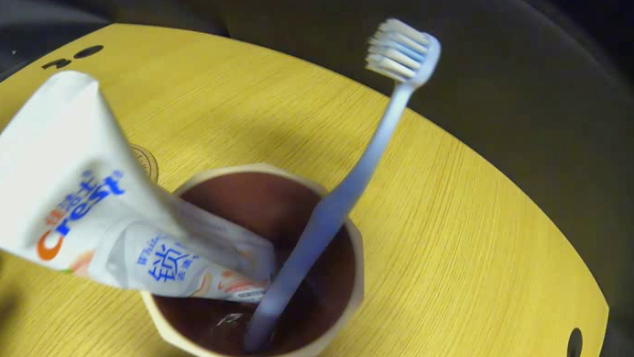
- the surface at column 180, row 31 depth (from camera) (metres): 0.415
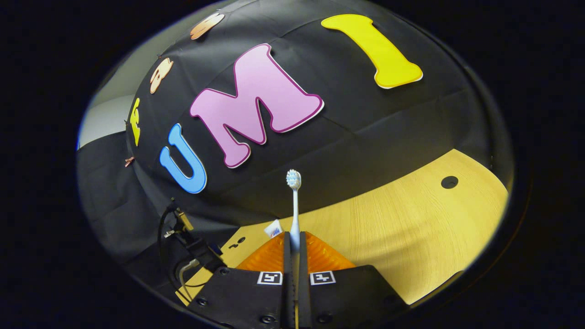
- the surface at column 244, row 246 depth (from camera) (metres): 0.548
